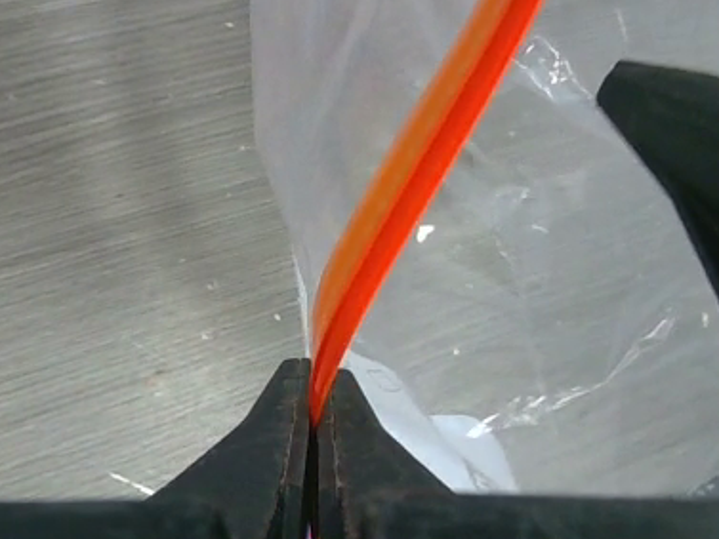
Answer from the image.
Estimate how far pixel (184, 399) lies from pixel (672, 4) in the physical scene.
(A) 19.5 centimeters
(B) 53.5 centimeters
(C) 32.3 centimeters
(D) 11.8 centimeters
(C)
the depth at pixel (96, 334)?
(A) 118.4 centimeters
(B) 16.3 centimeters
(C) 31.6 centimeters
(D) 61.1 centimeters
(C)
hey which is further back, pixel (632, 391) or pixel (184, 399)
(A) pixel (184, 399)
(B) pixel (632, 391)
(B)
